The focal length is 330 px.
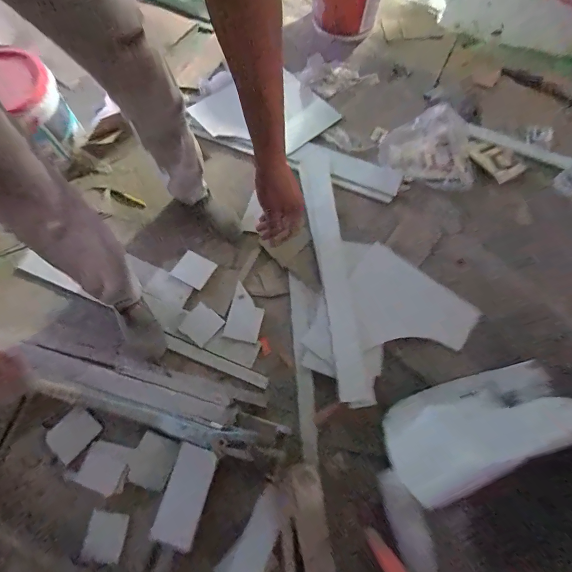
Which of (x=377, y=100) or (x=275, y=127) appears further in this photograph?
(x=377, y=100)

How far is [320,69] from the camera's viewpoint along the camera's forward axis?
1285 mm

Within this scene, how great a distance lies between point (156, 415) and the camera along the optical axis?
0.900 meters

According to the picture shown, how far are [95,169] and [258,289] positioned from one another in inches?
28.72

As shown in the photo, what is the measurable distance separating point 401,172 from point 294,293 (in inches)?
22.44

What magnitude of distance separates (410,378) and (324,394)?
0.768ft

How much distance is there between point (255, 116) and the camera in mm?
481

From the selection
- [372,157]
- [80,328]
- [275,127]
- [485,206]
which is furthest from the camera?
[372,157]

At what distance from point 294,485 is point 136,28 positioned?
980 mm

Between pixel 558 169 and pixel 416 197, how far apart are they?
1.695 feet

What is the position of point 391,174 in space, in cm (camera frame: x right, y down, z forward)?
(36.8, -38.9, 116.3)

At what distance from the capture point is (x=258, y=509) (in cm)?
81.5

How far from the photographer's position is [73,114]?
110.1 centimetres

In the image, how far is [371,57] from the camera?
56.86 inches

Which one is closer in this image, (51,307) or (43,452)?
(43,452)

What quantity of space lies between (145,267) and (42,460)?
0.577 m

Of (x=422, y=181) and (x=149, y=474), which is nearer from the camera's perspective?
(x=149, y=474)

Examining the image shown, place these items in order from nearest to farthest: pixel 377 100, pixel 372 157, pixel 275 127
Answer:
pixel 275 127 → pixel 372 157 → pixel 377 100

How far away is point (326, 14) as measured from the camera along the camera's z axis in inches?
53.05

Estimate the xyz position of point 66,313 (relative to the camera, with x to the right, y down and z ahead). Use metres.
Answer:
(-0.666, 0.084, 1.011)

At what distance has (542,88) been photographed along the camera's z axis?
1187mm

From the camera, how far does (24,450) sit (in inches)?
34.86

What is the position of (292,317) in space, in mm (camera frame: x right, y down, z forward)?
(20, 93, 984)
